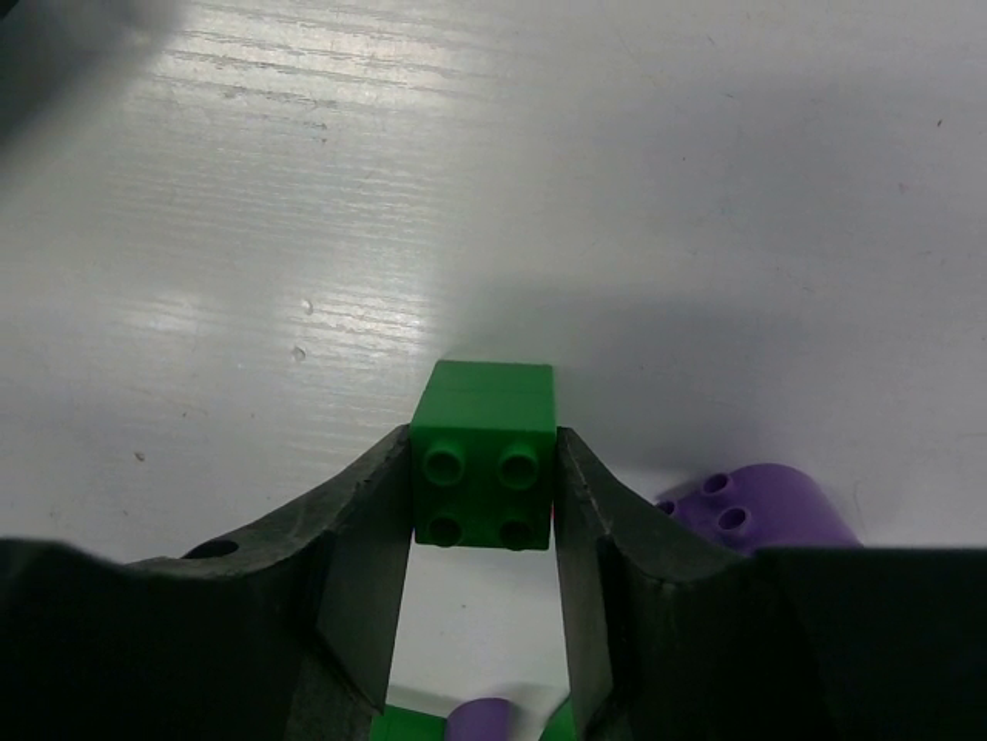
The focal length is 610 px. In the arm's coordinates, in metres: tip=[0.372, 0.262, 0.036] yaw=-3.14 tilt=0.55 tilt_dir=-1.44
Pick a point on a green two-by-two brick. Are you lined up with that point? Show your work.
Green two-by-two brick: at (489, 414)
Where the gripper would land: (483, 442)
Gap right in the image ≈ 0.002 m
Gap up in the image ≈ 0.011 m
Image right, in the arm's axes = (cos(yaw), sin(yaw)) = (cos(-3.14), sin(-3.14)) = (-1.000, -0.002)
Image up, in the arm's axes = (-sin(yaw), cos(yaw)) = (0.002, -1.000)
Move = gap right × image right + gap up × image up = 0.002 × (-1.000, -0.002) + 0.011 × (0.002, -1.000) = (-0.002, -0.011) m
Target = tip + move = (0.372, 0.262) + (-0.002, -0.011) = (0.370, 0.251) m
Length of the move = √((-0.002)² + (-0.011)²) = 0.011 m
Lined up (within 0.02 m)? 0.011 < 0.02, so yes
